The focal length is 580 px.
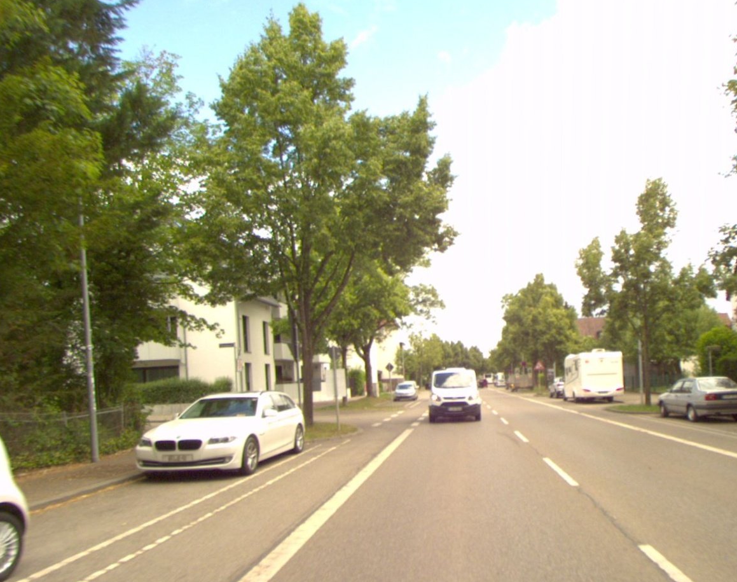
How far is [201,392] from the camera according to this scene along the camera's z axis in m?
31.6

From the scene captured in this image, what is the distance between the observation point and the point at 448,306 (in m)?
44.5

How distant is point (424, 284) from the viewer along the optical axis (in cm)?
4543

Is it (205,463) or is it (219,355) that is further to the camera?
(219,355)

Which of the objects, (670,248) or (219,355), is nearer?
(670,248)

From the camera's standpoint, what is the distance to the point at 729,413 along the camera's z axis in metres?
15.3

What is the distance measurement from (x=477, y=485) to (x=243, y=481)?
13.2 feet

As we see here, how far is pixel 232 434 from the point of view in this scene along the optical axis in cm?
1013

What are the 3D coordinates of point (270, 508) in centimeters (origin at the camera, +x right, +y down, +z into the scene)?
(-129, 298, 787)

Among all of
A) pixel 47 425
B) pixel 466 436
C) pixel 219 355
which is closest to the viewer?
pixel 47 425

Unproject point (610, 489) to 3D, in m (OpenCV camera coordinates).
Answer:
(3.56, 2.86, 7.71)

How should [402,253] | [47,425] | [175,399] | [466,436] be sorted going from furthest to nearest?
1. [175,399]
2. [402,253]
3. [466,436]
4. [47,425]

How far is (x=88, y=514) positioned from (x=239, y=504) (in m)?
2.01

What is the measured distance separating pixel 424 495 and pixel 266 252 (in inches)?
437

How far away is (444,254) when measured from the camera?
1933 centimetres

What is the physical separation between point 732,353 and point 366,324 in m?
19.9

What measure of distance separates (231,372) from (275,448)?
23674 millimetres

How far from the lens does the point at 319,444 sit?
15262 mm

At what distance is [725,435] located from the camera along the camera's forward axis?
44.3 feet

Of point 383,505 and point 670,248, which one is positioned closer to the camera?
point 383,505

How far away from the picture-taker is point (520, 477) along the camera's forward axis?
359 inches

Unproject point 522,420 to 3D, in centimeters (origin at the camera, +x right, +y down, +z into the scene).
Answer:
(612, 498, 2157)

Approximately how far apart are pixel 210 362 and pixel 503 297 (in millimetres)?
52011
